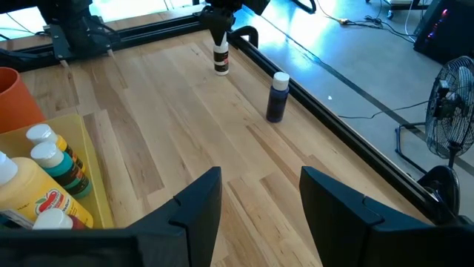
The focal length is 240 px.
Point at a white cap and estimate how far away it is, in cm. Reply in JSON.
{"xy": [47, 154], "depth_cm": 28.6}
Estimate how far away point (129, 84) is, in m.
0.539
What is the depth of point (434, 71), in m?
2.183
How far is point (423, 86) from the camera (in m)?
2.022
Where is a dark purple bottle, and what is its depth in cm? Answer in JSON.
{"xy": [278, 90], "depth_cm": 42.0}
